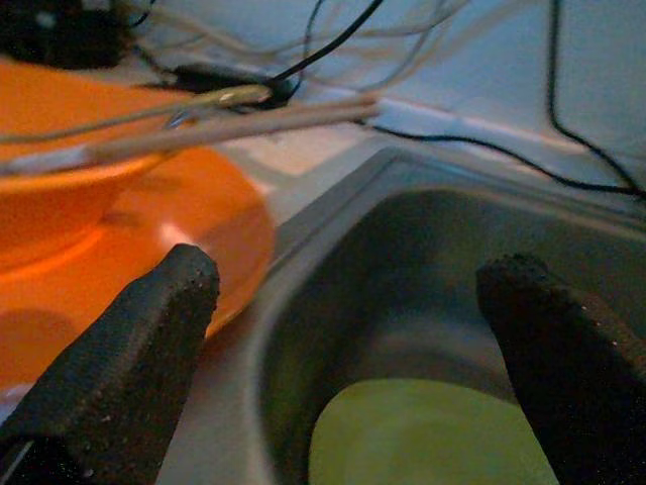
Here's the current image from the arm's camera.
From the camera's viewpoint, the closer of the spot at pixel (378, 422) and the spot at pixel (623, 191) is the spot at pixel (378, 422).
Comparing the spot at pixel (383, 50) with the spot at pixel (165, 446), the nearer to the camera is the spot at pixel (165, 446).
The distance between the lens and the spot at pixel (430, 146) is 18.2 inches.
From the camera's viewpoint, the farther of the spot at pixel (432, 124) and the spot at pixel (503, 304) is the spot at pixel (432, 124).
